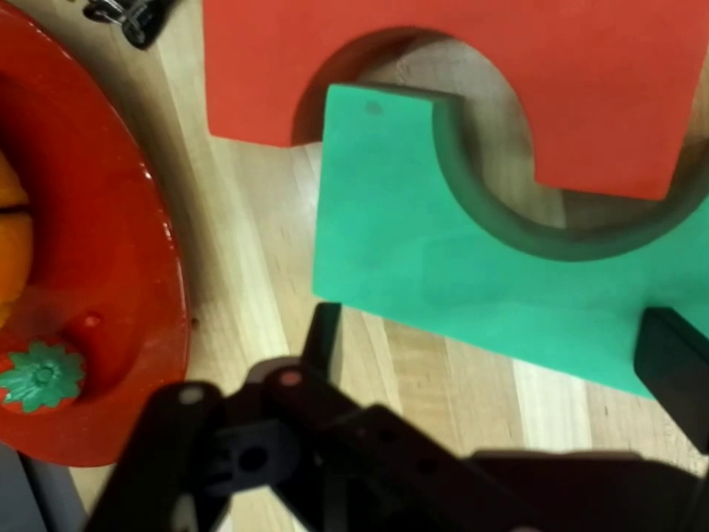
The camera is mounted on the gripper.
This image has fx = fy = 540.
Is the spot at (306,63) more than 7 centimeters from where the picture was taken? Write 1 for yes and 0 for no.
1

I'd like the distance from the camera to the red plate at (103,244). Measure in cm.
29.5 centimeters

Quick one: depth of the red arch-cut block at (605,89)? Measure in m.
0.138 meters

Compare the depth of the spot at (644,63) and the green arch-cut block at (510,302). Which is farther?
the green arch-cut block at (510,302)

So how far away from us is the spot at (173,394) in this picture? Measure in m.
0.106 meters

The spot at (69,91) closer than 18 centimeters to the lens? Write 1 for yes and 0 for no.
0

